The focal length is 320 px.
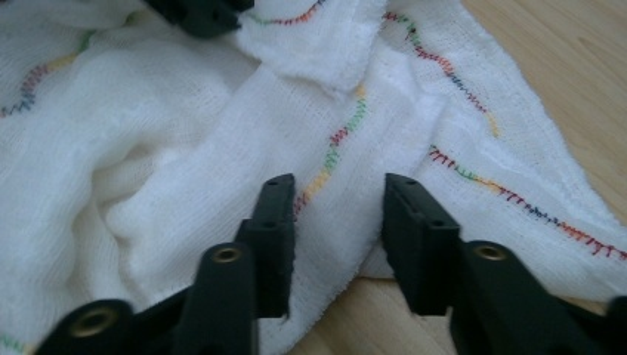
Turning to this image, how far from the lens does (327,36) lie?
113mm

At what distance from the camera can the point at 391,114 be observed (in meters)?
0.112

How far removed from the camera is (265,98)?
0.104 m

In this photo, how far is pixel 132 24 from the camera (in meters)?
0.119

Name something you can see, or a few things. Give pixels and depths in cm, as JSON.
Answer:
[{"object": "cloth", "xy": [184, 148], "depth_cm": 10.2}]

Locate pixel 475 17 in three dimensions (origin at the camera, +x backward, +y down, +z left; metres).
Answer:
(-0.180, -0.090, -0.092)

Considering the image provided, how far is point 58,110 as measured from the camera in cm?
9.7

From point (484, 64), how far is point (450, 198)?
74 mm

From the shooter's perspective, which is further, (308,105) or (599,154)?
(599,154)

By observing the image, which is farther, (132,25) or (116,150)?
(132,25)

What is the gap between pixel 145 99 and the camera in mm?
101

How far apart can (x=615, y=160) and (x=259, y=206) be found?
16.5cm

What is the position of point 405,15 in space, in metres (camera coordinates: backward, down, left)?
(-0.141, -0.071, -0.041)

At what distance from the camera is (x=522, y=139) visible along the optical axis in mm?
125

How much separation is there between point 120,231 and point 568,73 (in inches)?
8.49

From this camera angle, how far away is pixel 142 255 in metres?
0.089

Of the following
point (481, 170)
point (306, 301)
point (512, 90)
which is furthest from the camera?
point (512, 90)

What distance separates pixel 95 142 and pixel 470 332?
0.106 metres
